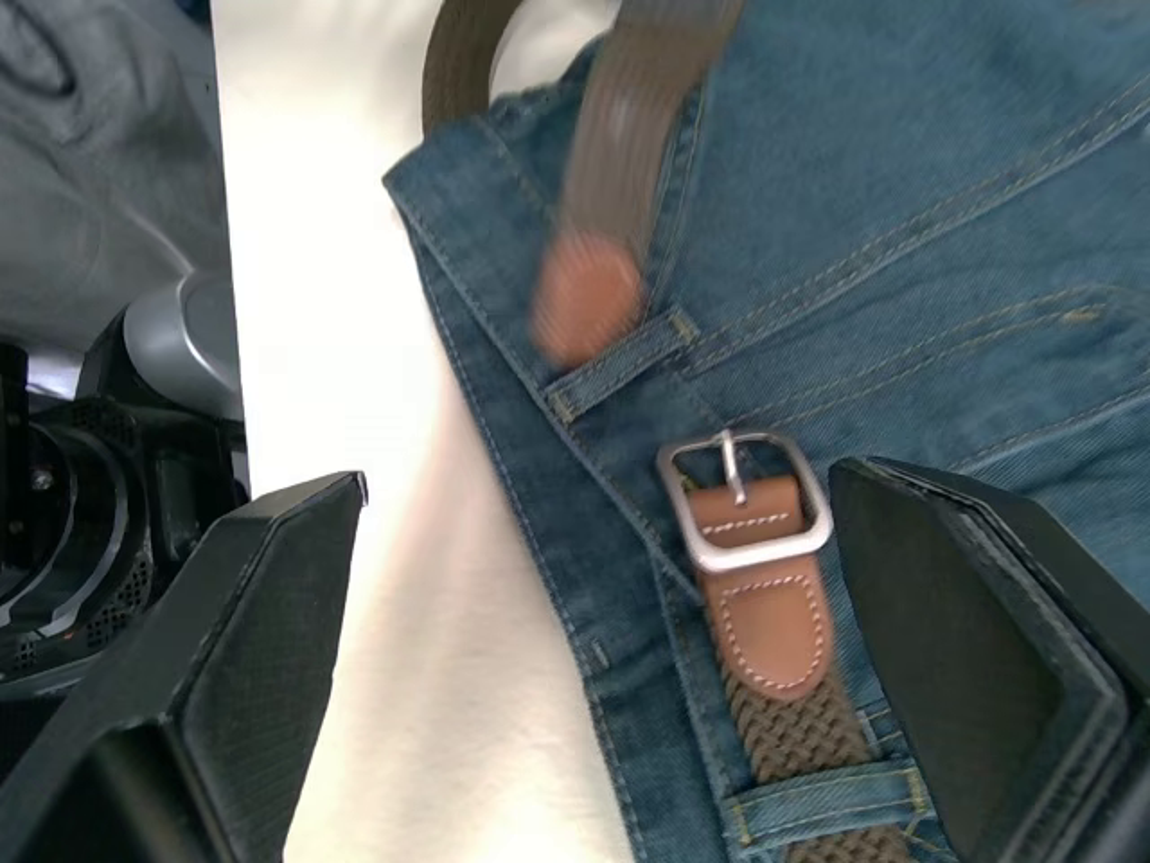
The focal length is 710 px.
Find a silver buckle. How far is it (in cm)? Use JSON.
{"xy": [712, 558], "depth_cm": 17.3}
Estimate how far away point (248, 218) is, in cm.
30.1
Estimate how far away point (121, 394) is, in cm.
33.9
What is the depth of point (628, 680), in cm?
19.6
